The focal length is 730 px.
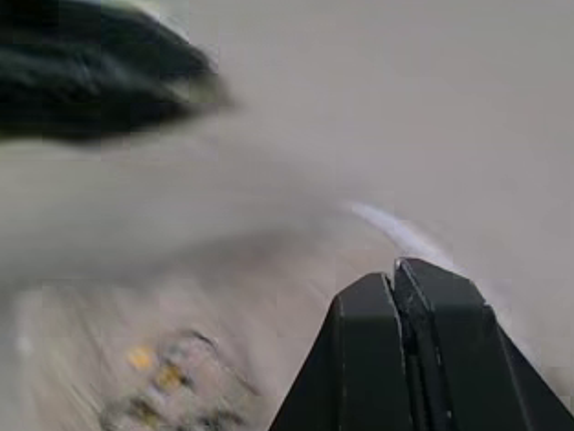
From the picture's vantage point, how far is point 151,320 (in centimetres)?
24.8

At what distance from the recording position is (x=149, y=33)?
217 mm

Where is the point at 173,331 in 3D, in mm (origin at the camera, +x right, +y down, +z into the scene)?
(-37, 39, 243)

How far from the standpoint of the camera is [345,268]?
11.13 inches

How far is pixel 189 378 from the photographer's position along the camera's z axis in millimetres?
224

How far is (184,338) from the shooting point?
0.240 metres

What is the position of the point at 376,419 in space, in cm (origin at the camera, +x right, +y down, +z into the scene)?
(0.8, 1.8, 6.4)

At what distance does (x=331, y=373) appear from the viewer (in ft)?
0.236

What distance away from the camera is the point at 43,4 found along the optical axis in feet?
0.708

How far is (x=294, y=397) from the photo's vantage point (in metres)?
0.071

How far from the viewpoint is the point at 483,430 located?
0.203 feet

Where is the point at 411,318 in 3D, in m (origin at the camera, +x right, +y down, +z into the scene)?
(0.014, 0.011, 0.078)
